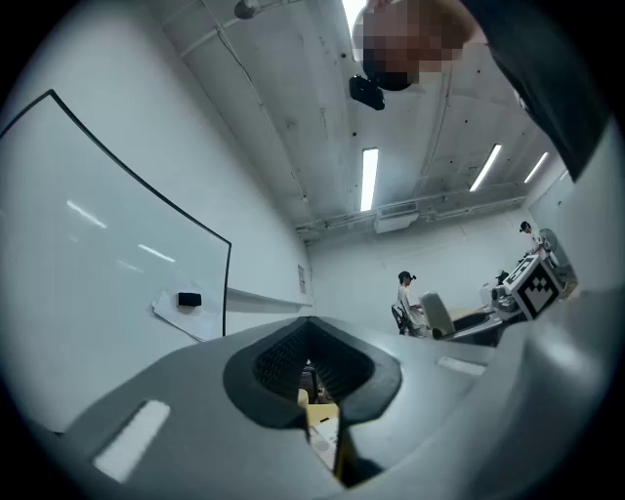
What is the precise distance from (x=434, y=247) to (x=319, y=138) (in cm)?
363.9

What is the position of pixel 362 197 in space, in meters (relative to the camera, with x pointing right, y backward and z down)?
(0.849, -2.366, -0.872)

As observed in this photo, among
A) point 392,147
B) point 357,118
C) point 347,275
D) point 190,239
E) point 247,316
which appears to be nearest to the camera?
point 190,239

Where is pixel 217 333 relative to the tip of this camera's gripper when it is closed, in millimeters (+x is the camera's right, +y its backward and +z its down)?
(-498, -508, 382)

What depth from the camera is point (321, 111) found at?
1.516 metres

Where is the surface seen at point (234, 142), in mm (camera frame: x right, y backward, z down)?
(-991, -1504, -1359)

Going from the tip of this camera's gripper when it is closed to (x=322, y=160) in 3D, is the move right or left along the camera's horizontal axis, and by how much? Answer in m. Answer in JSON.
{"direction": "right", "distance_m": 0.151}

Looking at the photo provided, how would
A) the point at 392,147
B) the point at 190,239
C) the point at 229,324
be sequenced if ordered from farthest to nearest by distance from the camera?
the point at 392,147 → the point at 229,324 → the point at 190,239

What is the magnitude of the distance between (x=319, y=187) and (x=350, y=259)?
190.9cm

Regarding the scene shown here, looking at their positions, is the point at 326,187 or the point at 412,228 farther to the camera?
the point at 412,228

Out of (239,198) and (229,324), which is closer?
(229,324)

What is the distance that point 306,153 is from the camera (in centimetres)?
204.7

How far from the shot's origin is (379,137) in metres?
1.840

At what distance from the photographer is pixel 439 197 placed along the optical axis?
2.829m

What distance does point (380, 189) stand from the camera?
2756 millimetres

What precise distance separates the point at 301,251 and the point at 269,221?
4.643 ft

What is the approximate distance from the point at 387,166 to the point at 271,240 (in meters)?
2.368

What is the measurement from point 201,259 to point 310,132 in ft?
6.878

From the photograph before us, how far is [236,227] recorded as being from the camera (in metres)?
1.292

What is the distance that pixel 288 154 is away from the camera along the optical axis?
6.646ft

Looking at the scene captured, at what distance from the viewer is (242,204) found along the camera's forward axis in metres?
1.468

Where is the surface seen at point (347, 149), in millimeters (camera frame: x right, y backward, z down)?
(536, -2026, -1553)

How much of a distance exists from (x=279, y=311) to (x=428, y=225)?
13.841 feet

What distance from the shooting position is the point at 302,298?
252.2 cm

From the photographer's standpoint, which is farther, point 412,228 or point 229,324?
point 412,228

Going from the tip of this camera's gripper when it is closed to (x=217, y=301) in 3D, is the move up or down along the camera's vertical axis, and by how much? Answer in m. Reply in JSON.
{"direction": "down", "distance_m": 0.230}

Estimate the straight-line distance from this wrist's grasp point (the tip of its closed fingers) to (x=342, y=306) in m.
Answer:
3.369
